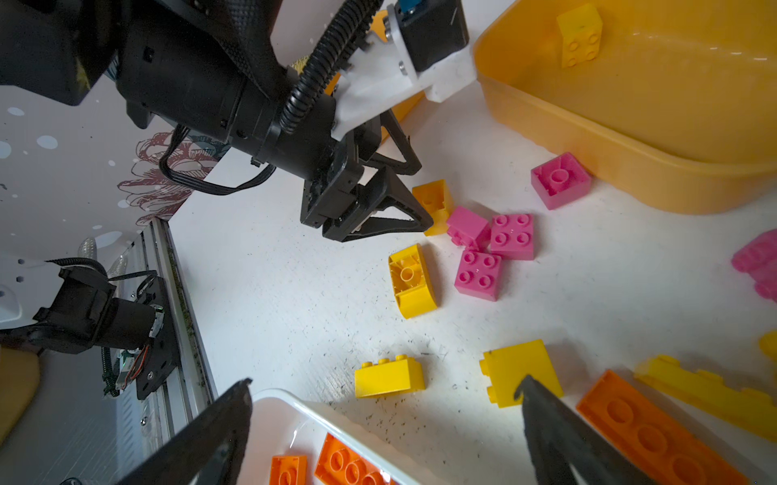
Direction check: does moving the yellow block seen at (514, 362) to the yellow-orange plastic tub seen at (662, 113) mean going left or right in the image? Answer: Right.
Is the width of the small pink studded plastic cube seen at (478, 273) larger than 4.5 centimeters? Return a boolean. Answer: False
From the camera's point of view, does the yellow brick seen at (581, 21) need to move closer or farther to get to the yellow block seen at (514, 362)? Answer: Closer.
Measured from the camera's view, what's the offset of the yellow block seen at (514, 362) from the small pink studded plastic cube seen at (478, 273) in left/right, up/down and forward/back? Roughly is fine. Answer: 1 centimeter to the right, then 5 centimeters down, then 5 centimeters back.
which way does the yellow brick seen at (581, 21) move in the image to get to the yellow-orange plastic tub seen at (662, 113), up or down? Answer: Down.
